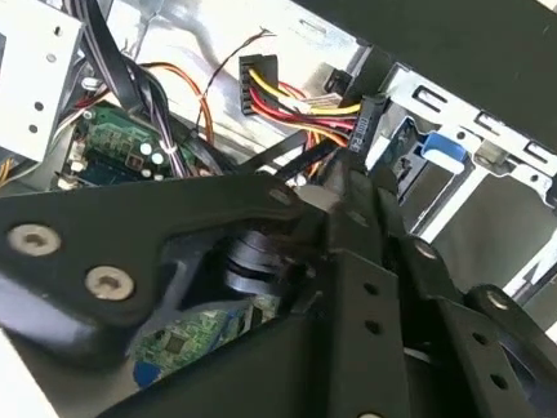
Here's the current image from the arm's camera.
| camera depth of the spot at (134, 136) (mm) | 361 |
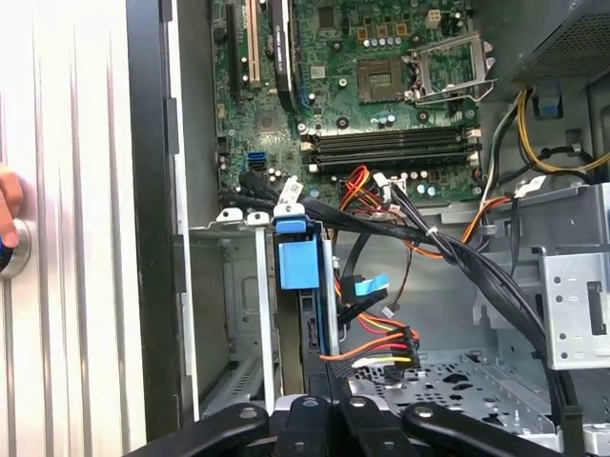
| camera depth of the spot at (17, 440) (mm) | 382 |
